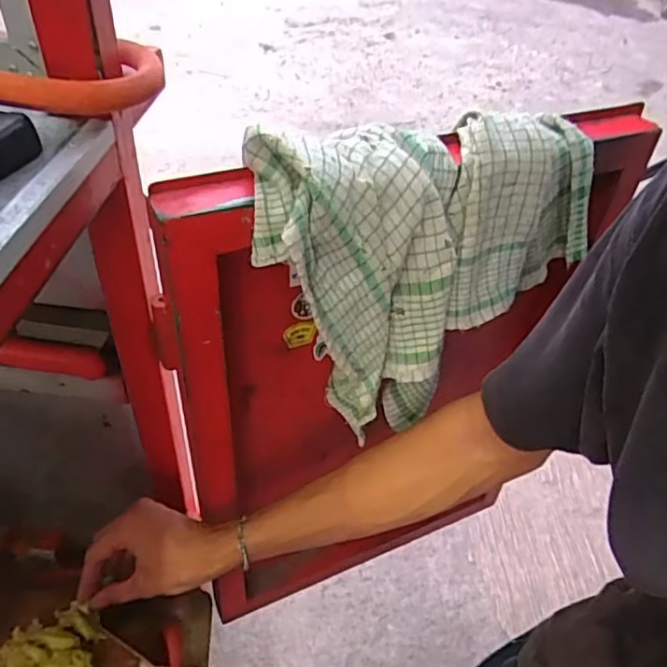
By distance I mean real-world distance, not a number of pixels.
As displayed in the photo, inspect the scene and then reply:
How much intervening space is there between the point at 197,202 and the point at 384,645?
0.912 metres

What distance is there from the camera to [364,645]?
1026 millimetres

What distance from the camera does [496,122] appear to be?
446 millimetres

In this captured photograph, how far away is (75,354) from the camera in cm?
51.0

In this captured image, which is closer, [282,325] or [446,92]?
[282,325]

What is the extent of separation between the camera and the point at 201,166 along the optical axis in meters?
2.240

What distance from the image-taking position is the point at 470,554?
1.141 metres

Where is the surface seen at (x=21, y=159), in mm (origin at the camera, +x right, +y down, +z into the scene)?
(-165, -92, 315)

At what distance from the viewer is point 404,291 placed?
1.532 ft

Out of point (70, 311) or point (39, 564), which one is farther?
point (39, 564)

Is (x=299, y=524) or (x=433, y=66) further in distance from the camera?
(x=433, y=66)

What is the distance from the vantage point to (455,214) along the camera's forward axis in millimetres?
451

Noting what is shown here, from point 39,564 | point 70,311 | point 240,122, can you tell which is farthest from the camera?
point 240,122

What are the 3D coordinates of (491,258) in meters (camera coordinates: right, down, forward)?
(0.127, -0.061, 0.480)

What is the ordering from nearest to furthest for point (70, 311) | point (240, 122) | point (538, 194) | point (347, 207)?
1. point (347, 207)
2. point (538, 194)
3. point (70, 311)
4. point (240, 122)

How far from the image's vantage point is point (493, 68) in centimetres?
262.5

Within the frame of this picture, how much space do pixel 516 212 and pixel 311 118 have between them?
204.5 centimetres

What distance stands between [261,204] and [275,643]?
2.916 feet

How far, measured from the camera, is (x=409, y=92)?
2495 mm

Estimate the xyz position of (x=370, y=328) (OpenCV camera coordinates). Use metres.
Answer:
(0.029, -0.004, 0.464)

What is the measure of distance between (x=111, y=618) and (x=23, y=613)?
0.292ft

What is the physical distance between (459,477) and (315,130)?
6.710ft

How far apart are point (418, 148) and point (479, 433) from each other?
0.223 m
